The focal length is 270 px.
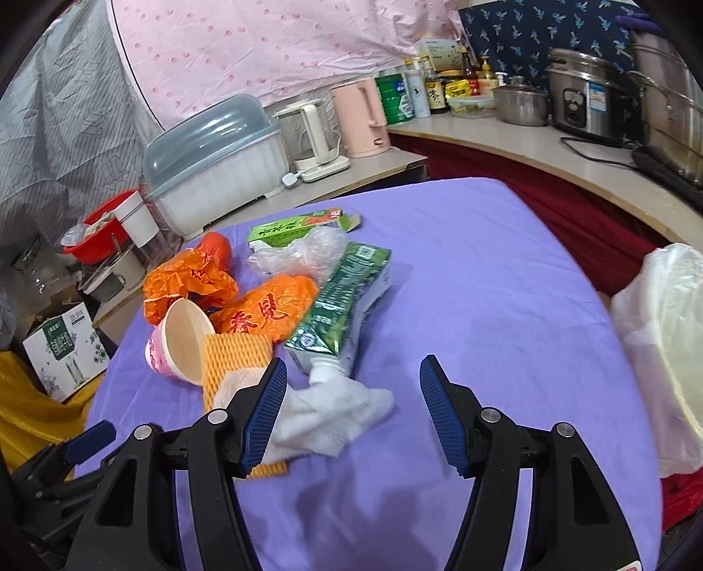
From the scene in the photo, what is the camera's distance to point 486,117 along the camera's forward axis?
665 mm

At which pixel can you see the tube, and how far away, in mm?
[347, 307], 201 mm

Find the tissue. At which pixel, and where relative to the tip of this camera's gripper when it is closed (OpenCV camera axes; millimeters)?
(325, 417), offset (-19, 40, 29)

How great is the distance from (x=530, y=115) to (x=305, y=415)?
2.869 ft

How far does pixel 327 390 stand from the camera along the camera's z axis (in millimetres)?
168

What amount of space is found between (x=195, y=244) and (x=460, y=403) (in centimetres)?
58.9

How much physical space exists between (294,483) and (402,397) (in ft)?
0.34

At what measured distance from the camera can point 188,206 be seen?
22.83 inches

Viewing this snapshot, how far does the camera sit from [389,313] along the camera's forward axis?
255 millimetres

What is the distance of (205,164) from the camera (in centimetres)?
53.1

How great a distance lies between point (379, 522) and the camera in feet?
0.42

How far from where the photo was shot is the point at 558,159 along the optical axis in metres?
0.36

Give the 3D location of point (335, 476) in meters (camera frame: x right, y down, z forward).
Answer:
(-0.012, 0.124, 0.157)

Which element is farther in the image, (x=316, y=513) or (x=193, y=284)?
(x=193, y=284)

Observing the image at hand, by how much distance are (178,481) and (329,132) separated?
924 mm

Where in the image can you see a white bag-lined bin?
(663, 347)

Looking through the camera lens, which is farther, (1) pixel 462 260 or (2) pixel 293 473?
(1) pixel 462 260

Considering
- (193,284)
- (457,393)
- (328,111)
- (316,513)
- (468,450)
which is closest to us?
(468,450)

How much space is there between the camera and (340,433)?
0.552 ft

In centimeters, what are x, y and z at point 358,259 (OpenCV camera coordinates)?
(0.4, -3.2, 23.8)
